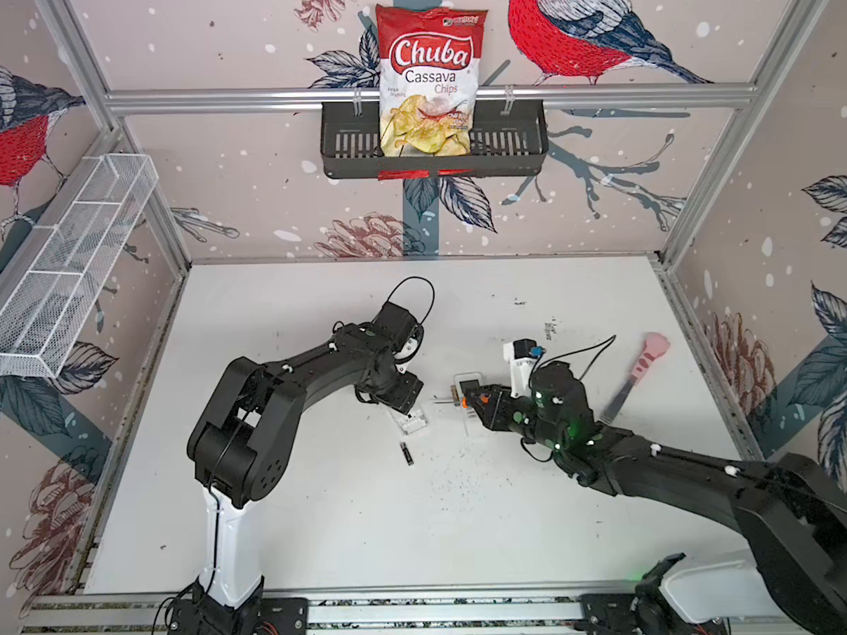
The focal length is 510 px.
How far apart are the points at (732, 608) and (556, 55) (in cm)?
86.5
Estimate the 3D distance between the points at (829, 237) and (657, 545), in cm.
55.9
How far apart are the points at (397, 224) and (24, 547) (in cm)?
90.2
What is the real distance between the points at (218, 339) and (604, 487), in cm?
80.3
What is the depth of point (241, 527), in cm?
56.2
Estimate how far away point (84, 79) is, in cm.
89.8
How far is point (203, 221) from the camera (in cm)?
120.3
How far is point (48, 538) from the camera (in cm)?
81.2
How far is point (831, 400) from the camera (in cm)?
80.7
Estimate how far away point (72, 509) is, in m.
0.868
